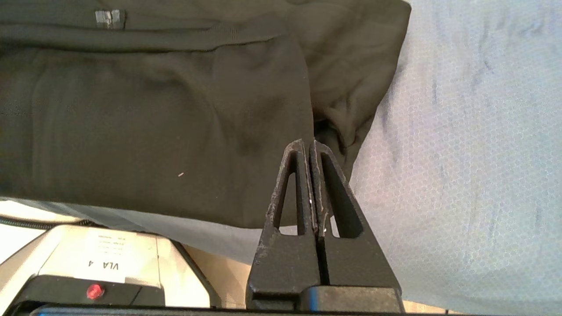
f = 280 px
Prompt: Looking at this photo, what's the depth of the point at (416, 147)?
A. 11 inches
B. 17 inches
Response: A

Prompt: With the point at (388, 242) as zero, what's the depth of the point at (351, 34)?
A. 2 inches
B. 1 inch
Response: A

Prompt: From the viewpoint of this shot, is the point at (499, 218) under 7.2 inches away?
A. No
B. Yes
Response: A

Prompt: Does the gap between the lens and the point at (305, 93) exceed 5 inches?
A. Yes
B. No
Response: A

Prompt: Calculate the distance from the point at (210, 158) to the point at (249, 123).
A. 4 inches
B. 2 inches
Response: B

